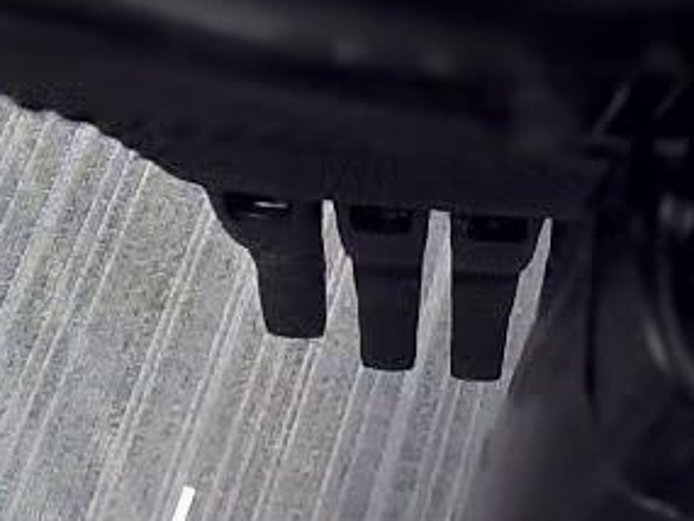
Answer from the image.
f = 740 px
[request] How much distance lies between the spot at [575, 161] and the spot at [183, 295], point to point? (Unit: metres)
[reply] Roughly 0.644 metres in a straight line.
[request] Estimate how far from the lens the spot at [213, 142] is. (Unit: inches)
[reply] Close to 2.8 inches.
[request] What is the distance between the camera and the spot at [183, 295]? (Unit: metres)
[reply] The depth is 0.684 metres.
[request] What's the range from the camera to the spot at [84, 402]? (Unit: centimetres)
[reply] The depth is 65.0 centimetres.
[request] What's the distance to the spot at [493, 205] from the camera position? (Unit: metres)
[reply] About 0.080 metres.
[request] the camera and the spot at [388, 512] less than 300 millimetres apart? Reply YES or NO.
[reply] NO
